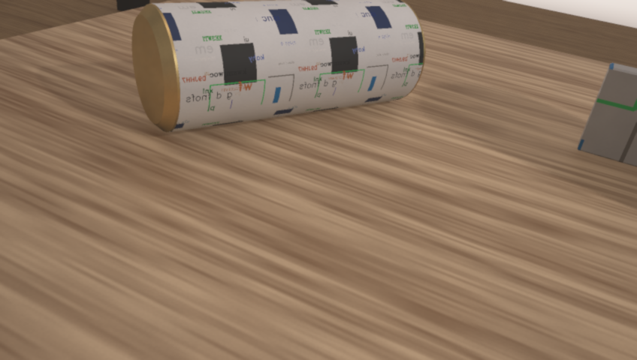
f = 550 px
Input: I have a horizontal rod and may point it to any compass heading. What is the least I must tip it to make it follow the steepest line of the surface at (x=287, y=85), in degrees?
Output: 86
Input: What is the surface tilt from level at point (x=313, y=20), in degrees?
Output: 32
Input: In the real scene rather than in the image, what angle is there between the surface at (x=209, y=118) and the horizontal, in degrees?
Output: 55
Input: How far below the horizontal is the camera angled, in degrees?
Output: 31
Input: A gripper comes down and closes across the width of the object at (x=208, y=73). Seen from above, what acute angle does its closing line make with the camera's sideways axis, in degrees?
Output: 55
